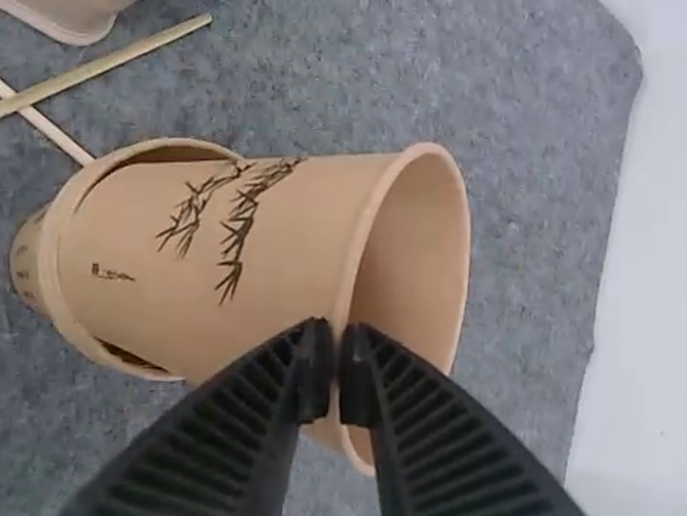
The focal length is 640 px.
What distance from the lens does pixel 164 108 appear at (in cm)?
31.3

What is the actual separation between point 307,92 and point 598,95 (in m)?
0.332

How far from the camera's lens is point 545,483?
0.288 feet

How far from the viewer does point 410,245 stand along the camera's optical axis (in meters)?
0.204

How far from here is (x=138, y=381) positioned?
0.992ft

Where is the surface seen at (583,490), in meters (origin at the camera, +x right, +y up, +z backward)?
(0.190, -0.185, -0.511)

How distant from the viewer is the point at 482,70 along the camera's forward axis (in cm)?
46.7

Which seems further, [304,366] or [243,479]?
[304,366]

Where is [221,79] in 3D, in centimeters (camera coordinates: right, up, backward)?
(-6.2, 9.1, -33.2)

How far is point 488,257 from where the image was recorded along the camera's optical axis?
466 millimetres

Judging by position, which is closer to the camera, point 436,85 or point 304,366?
point 304,366

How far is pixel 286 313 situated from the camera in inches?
5.73

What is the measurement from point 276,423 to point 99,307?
0.114 meters

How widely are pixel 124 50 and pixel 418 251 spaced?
182 mm

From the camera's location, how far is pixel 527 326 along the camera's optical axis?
1.620 ft

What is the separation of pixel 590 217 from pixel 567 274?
6.5 centimetres

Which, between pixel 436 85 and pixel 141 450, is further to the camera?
pixel 436 85

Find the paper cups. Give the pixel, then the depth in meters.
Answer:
[204, 258], 0.163 meters
